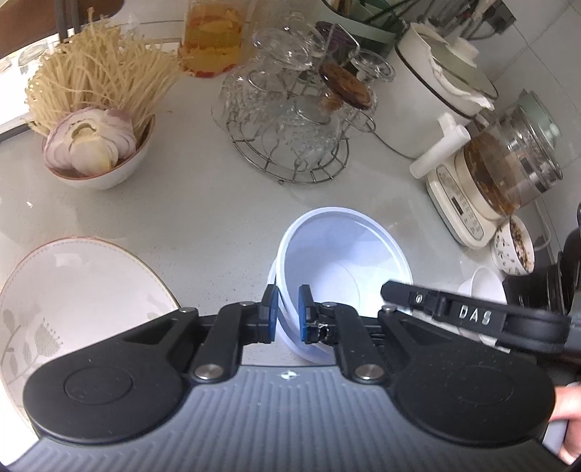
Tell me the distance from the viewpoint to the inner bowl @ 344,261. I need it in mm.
228 mm

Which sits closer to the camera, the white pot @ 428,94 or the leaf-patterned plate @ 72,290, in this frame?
the leaf-patterned plate

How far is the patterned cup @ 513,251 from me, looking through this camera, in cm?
36.6 cm

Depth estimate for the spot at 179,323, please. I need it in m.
0.083 m

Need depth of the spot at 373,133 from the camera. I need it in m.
0.422 m

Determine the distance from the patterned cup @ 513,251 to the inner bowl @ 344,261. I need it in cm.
37.9 cm

